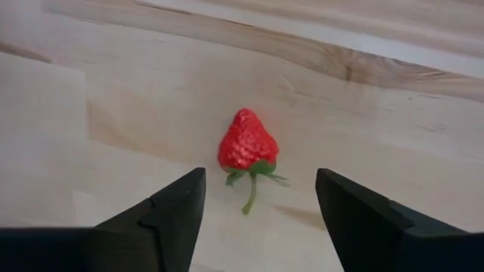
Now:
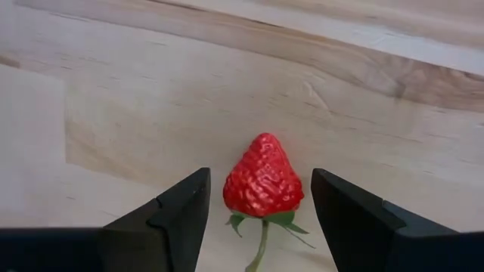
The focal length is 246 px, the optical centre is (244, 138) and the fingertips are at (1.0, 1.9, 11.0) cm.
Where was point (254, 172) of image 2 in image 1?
[237, 138]
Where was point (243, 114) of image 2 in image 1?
[228, 95]
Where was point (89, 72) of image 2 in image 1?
[106, 65]
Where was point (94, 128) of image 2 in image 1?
[110, 111]
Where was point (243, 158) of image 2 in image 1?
[229, 129]
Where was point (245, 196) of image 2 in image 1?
[232, 155]
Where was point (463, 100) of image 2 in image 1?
[396, 80]
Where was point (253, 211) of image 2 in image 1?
[239, 166]
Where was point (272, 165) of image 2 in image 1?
[250, 130]
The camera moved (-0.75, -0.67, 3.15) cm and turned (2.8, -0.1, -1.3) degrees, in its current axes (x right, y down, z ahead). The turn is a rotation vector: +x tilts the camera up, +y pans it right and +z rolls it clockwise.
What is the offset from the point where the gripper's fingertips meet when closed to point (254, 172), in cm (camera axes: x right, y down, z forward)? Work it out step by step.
Same point in image 1: (237, 138)
Lens distortion: small
Corrected for the turn = (237, 138) rotated by (-2.8, 0.1, 1.3) degrees = (237, 150)
Parallax in y = 150 - 172 = -22 px
Pixels from centre = 150 - 138 = 12 px
Depth = (focal length × move down - pixels from centre × move ahead) / parallax = (246 × (-0.67) - 12 × 3.15) / (-22) = (-164.82 - 37.8) / (-22) = -202.62 / (-22) = 9.2 cm
Right of the camera = (x - centre x) × depth / focal length = (254 - 244) × 9.2 / 246 = 0.4 cm
Down from the camera = (y - centre y) × depth / focal length = (172 - 138) × 9.2 / 246 = 1.3 cm
Offset = (right, down, depth) - fingertips = (0.4, 1.3, 9.2) - (1.0, 1.9, 11.0) = (-0.6, -0.6, -1.8) cm
Between the fingers? maybe
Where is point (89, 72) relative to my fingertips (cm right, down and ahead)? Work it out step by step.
Same point in image 1: (106, 65)
Lens distortion: small
Corrected for the turn = (106, 65) rotated by (-2.8, 0.1, 1.3) degrees = (110, 75)
Parallax in x = 110 - 89 = 21 px
Pixels from centre = 110 - 244 = -134 px
Depth = (focal length × move right - pixels from centre × move ahead) / parallax = (246 × (-0.75) - (-134) × 3.15) / 21 = (-184.5 - (-422.1)) / 21 = 237.6 / 21 = 11.3 cm
Right of the camera = (x - centre x) × depth / focal length = (89 - 244) × 11.3 / 246 = -7.1 cm
Down from the camera = (y - centre y) × depth / focal length = (72 - 138) × 11.3 / 246 = -3.0 cm
Offset = (right, down, depth) - fingertips = (-7.1, -3.0, 11.3) - (1.0, 1.9, 11.0) = (-8.1, -4.9, 0.3) cm
Between the fingers? no
